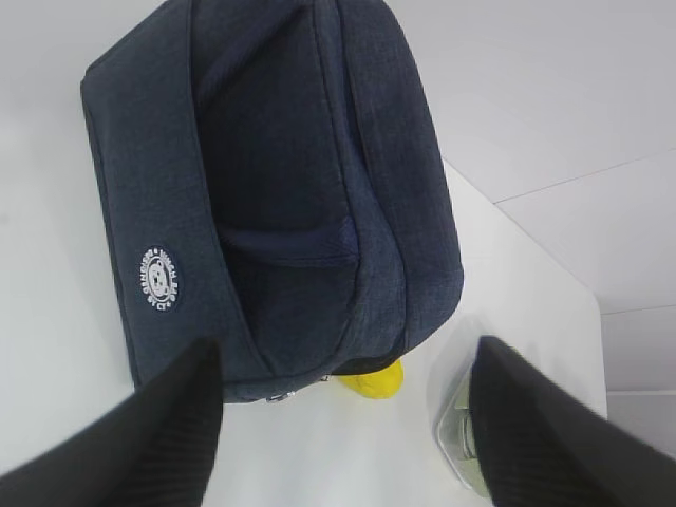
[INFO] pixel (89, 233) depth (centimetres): 33.0
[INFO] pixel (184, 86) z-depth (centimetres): 26.3
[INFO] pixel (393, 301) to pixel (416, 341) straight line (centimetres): 4.3
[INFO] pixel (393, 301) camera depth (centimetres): 24.0
